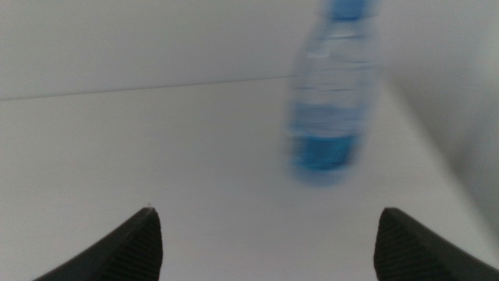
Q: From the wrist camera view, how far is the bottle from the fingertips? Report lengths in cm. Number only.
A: 18.1
